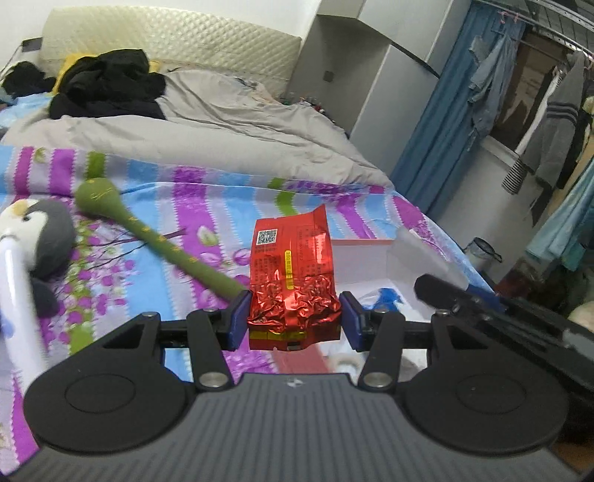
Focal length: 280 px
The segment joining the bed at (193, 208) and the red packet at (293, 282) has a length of 19.2 inches.
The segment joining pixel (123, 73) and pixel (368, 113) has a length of 66.5 inches.
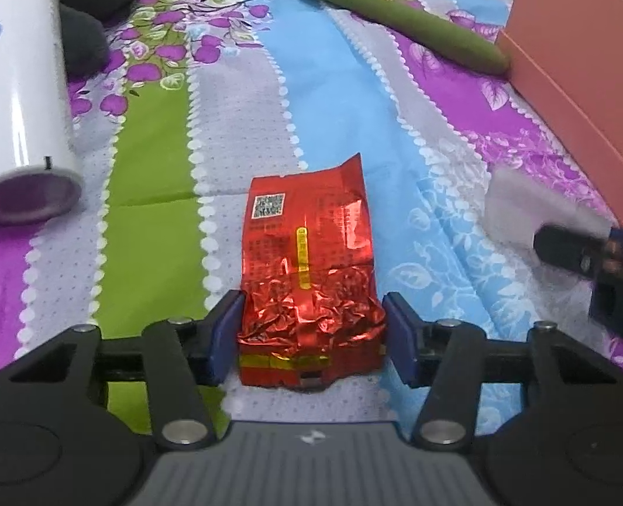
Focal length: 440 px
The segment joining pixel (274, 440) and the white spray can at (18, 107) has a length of 7.2 inches.
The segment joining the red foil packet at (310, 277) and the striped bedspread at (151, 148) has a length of 5.0 inches.
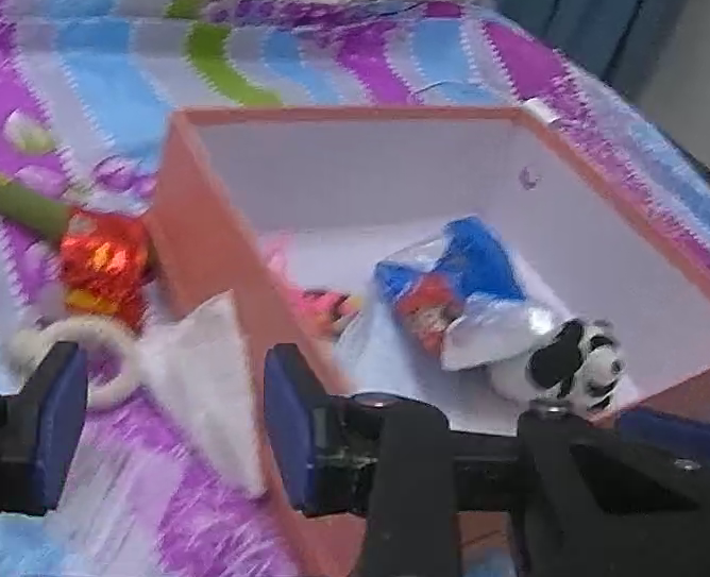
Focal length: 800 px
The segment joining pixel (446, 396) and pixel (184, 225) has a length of 8.4 inches.
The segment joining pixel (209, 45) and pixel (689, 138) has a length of 83.3 inches.
